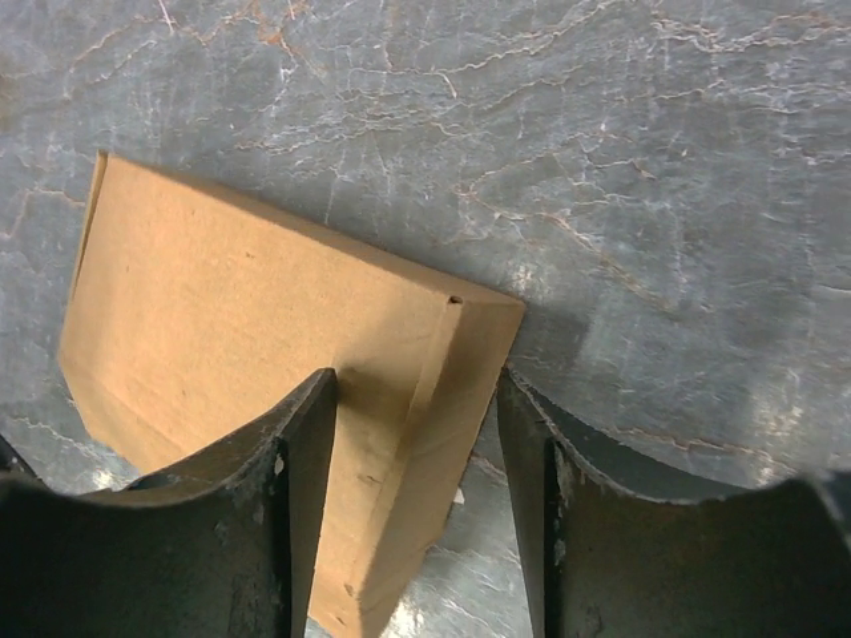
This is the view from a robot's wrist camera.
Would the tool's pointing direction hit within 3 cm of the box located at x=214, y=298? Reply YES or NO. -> NO
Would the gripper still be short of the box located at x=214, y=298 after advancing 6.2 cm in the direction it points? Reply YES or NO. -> NO
